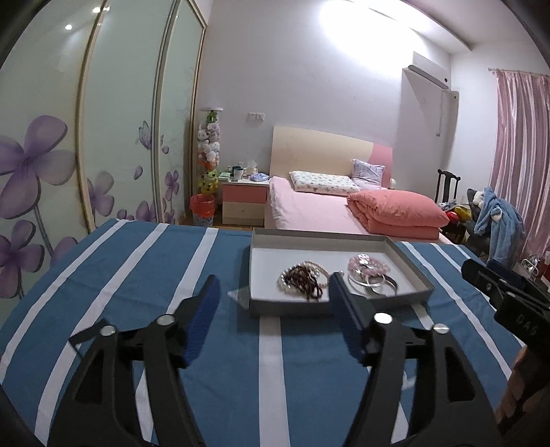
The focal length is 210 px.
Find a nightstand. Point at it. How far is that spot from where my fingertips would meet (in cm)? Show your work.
Where the fingertips would meet: at (274, 278), depth ≈ 13.1 cm
Nightstand: at (245, 197), depth ≈ 203.5 cm
Ahead = object depth - fingertip depth = 203.5 - 13.1 = 190.4 cm
Right of the fingertips ≈ -28.2 cm
Down from the fingertips ≈ -28.1 cm
Total distance = √(ahead² + right² + down²) = √(190.4² + (-28.2)² + (-28.1)²) = 194.5 cm
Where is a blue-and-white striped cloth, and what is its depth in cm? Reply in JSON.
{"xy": [266, 382], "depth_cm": 17.9}
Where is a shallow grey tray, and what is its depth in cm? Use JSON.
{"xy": [275, 250], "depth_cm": 42.5}
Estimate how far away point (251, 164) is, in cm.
211.8
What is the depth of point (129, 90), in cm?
81.0
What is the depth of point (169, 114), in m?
1.40
